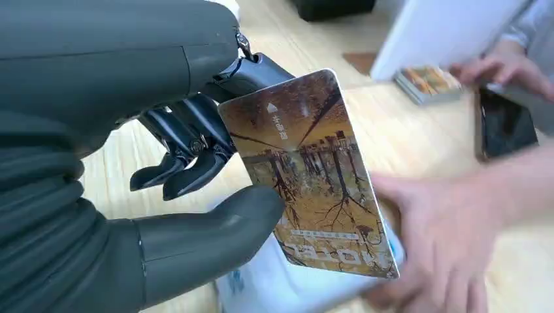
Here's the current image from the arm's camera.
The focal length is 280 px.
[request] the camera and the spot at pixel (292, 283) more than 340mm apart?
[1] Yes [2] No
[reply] 2
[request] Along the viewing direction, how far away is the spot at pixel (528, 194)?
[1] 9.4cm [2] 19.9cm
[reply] 2
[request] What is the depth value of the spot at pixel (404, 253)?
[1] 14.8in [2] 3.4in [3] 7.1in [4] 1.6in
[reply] 3
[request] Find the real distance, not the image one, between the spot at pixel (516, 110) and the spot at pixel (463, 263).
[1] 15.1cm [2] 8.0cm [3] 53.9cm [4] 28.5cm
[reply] 4
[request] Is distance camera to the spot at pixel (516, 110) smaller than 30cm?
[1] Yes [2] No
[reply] 2
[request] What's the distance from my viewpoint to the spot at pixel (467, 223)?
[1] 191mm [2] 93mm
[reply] 1
